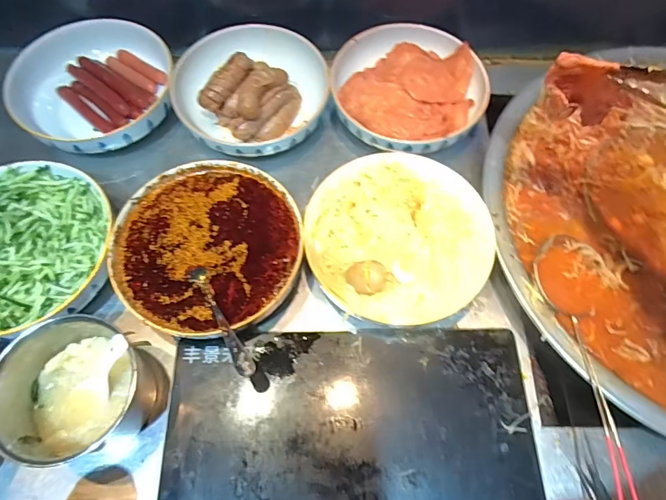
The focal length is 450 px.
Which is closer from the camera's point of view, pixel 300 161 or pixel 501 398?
pixel 501 398

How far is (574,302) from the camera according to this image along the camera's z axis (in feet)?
1.745

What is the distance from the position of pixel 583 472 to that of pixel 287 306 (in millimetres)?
381

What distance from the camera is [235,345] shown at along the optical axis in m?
0.480

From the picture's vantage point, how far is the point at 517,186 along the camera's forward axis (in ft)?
1.977

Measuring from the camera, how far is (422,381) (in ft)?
1.670

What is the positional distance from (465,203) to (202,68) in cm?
43.1

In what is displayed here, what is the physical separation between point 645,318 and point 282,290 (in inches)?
16.60

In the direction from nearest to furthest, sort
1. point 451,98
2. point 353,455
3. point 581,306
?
1. point 353,455
2. point 581,306
3. point 451,98

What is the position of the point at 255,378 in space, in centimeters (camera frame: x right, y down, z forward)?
(-8.7, 14.5, 51.0)

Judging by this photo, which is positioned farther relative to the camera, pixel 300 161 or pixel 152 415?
pixel 300 161

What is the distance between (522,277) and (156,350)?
449 millimetres

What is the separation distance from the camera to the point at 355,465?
18.62 inches

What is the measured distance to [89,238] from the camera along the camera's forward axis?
0.560 meters

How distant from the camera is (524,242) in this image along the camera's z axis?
56.1 centimetres

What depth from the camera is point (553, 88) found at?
45.2 centimetres

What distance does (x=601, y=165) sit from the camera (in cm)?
61.7

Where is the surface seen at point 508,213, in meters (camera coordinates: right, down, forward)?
(0.227, -0.047, 0.582)

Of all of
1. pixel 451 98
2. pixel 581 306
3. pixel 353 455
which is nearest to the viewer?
pixel 353 455

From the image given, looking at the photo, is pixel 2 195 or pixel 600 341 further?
pixel 2 195

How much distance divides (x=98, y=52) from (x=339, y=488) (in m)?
0.715

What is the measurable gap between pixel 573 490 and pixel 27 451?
22.20 inches

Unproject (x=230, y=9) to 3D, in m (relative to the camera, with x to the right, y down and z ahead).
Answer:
(-0.177, -0.414, 0.779)
